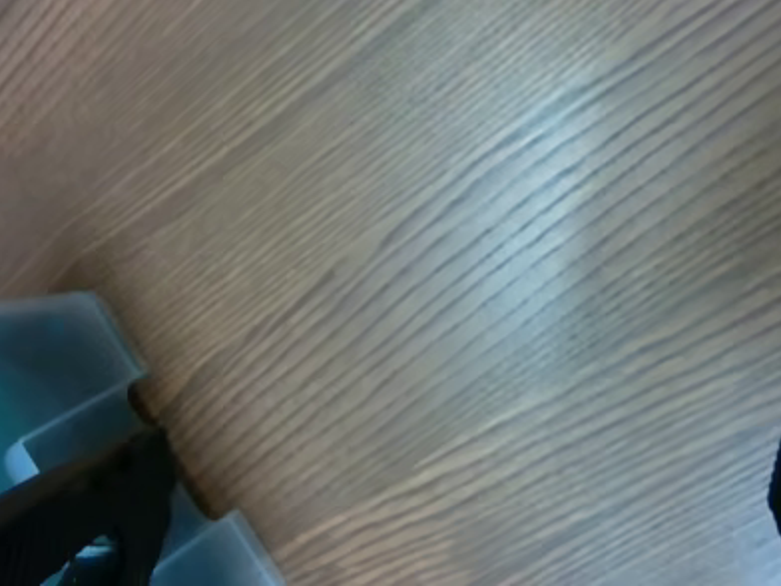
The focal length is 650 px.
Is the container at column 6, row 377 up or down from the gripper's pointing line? Down.
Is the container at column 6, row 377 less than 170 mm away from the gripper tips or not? No.
